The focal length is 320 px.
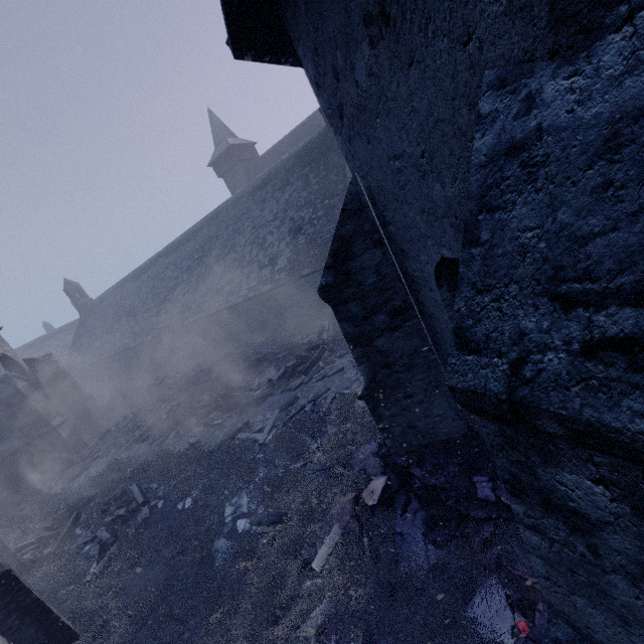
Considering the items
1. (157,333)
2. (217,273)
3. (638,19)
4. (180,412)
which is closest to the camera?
(638,19)

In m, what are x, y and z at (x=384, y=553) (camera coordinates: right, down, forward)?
(0.93, 3.41, 4.74)

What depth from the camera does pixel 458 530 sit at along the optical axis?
457cm

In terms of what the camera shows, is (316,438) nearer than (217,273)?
Yes

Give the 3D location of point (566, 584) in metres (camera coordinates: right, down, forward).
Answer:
(1.25, 1.34, 1.65)

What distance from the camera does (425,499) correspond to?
490 centimetres

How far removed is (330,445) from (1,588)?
6277 mm

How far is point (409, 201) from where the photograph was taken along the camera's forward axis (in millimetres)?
3223

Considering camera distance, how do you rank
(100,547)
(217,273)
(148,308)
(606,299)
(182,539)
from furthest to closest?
1. (148,308)
2. (217,273)
3. (100,547)
4. (182,539)
5. (606,299)

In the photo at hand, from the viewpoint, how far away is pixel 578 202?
114cm

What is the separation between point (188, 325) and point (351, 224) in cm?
2117

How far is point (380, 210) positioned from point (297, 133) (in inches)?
1275

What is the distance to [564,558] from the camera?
1561mm

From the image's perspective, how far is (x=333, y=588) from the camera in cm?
472

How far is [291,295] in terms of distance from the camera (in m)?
17.2

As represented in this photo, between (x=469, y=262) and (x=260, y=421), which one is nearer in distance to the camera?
(x=469, y=262)

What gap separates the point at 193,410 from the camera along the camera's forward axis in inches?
542

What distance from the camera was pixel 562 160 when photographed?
121cm

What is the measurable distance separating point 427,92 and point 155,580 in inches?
377

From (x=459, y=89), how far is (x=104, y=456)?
18997mm

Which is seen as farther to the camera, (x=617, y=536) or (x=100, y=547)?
(x=100, y=547)

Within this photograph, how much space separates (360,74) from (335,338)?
11.2 meters

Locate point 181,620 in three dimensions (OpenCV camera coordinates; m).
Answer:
(-2.47, 5.26, 5.67)
